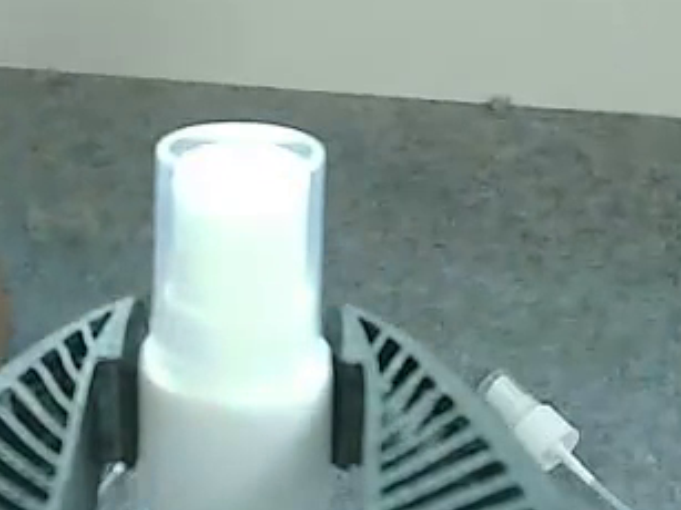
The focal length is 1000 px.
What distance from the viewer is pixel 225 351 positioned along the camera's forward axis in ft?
0.384

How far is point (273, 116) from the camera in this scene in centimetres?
57.2

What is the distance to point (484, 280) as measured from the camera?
1.634ft

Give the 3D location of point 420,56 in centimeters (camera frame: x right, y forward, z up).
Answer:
(4.5, 55.1, 11.0)

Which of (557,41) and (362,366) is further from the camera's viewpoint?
(557,41)

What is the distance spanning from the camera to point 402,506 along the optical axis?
9.8cm

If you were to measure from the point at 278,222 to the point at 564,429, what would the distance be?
33.8 centimetres

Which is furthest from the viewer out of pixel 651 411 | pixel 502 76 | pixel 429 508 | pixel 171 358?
pixel 502 76

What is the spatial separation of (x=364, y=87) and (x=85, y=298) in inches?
7.89

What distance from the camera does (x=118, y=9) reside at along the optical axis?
0.555 m

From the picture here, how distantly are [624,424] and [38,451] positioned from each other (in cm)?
38.3

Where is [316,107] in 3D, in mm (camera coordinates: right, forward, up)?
(-14, 576, 85)

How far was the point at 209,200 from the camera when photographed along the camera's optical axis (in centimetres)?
11.4

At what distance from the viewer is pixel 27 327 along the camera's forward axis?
48.6 centimetres

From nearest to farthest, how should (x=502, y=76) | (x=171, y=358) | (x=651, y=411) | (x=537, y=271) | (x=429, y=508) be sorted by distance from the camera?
(x=429, y=508)
(x=171, y=358)
(x=651, y=411)
(x=537, y=271)
(x=502, y=76)

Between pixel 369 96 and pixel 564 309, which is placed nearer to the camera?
pixel 564 309

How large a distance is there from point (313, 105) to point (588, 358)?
21.1 cm

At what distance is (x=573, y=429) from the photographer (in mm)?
431

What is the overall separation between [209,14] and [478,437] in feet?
1.560

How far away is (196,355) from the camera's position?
0.118m

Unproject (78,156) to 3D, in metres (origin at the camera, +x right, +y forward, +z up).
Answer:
(-0.149, 0.558, 0.056)

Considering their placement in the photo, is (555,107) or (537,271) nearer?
(537,271)
